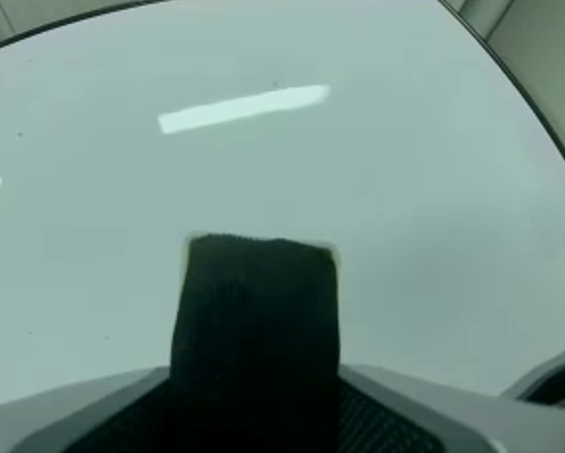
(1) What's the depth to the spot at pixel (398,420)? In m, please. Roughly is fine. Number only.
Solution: 0.07
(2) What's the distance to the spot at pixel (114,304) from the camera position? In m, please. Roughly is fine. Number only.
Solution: 0.22
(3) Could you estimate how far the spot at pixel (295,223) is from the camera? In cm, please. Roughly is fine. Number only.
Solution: 26
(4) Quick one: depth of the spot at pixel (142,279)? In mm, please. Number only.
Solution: 230
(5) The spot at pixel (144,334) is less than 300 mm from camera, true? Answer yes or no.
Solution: yes
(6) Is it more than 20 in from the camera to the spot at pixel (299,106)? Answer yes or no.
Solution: no
